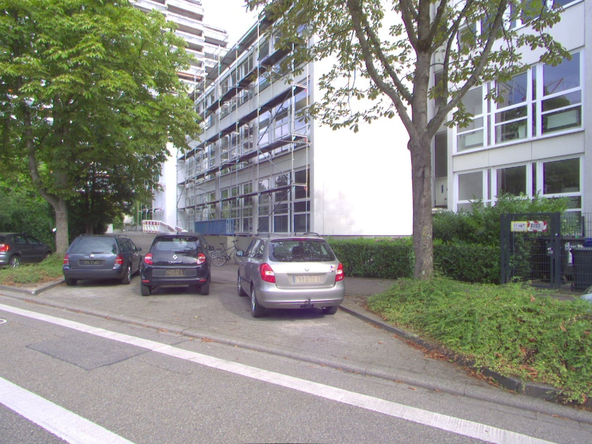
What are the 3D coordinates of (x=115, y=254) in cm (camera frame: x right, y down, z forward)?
(-505, 88, 995)

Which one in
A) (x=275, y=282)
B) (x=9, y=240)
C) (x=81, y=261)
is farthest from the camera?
(x=9, y=240)

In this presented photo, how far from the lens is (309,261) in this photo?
7.99m

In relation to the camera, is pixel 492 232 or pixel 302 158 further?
pixel 302 158

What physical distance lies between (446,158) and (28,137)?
68.6 feet

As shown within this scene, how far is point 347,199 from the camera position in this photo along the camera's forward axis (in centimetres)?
1635

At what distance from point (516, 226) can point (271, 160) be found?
1131cm

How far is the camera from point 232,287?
10.5 metres

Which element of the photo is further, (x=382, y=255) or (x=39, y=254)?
(x=39, y=254)

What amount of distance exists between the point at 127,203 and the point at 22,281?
13.2m

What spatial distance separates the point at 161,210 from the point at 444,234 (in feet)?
85.5

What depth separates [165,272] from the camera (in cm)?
855

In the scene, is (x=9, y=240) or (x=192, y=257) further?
(x=9, y=240)

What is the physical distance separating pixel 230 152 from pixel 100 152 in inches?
397

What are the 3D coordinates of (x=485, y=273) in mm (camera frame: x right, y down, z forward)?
(5158, 1348, 10089)

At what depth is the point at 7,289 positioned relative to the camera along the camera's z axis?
9.11 meters

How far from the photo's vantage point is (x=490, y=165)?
16342 mm

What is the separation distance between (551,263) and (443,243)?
3.07 meters

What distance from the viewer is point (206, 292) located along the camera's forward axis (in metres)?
8.95

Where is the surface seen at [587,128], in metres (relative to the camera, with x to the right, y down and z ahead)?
(10.38, -3.19, 13.44)

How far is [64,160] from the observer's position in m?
12.6

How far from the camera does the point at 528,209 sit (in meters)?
11.7

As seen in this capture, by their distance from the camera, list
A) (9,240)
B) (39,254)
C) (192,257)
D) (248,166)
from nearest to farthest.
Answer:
(192,257) → (9,240) → (39,254) → (248,166)
